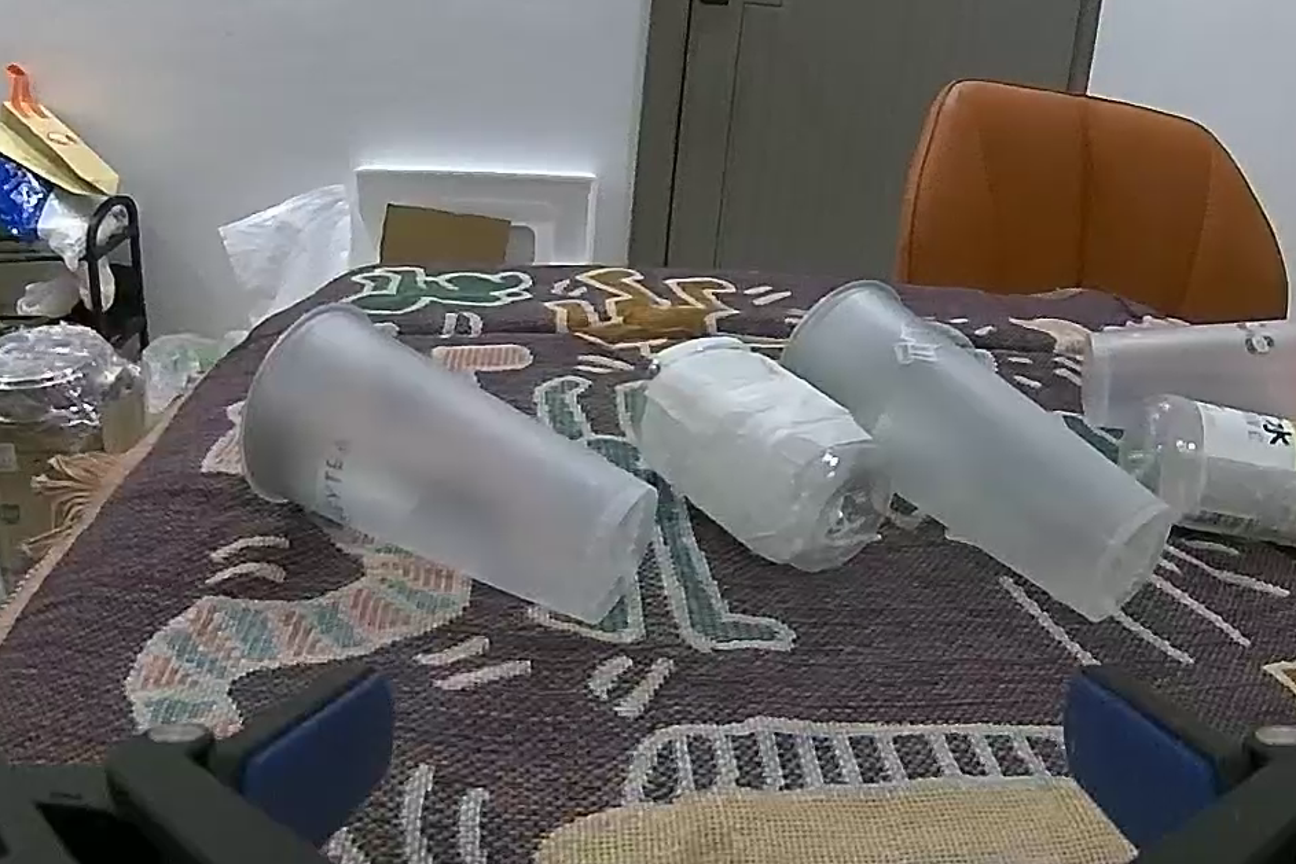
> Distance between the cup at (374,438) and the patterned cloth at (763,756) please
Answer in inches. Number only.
7.0
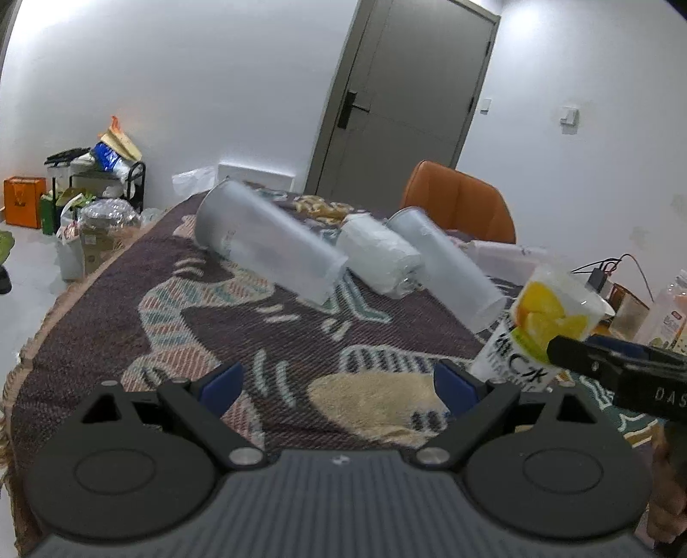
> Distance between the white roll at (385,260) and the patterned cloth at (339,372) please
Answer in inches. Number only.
5.9
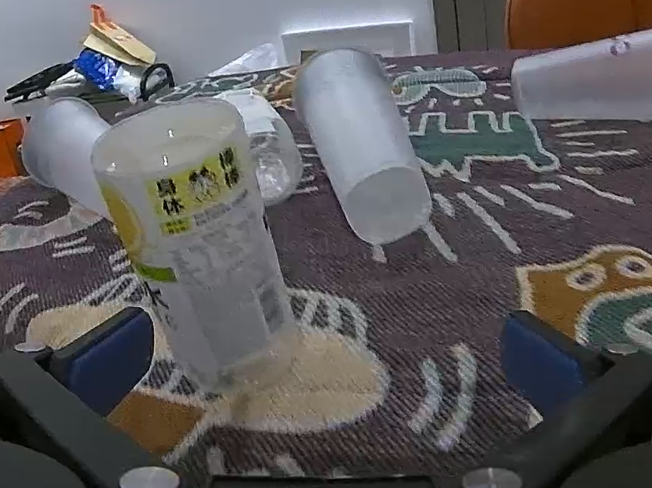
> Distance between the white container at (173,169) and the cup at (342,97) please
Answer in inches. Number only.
9.2
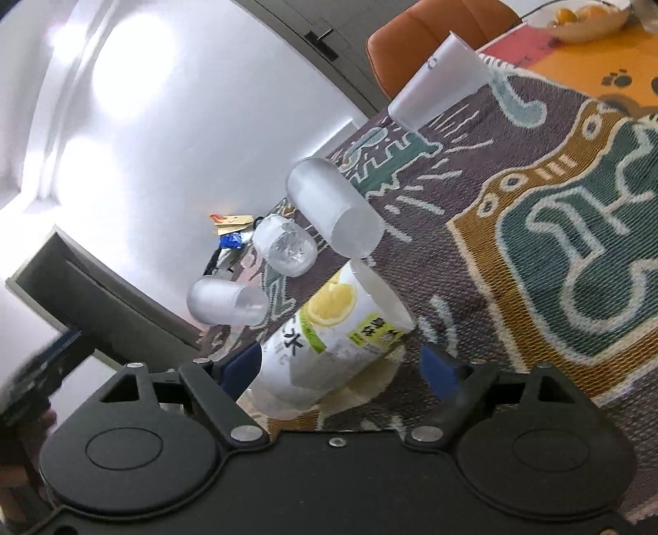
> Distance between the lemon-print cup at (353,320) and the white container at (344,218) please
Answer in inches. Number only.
5.0
